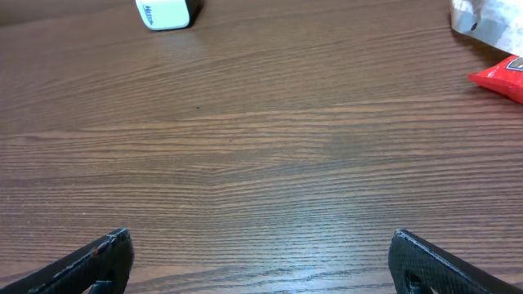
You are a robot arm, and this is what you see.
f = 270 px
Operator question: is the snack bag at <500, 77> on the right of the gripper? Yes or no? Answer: Yes.
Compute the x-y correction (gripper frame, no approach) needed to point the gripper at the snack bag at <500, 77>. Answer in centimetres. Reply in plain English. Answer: To center the snack bag at <500, 77> on the tool axis, the gripper moves 21.2 cm to the right and 2.9 cm up.
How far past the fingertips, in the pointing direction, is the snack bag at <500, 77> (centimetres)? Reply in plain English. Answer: The approach depth from the fingertips to the snack bag at <500, 77> is about 16.6 cm.
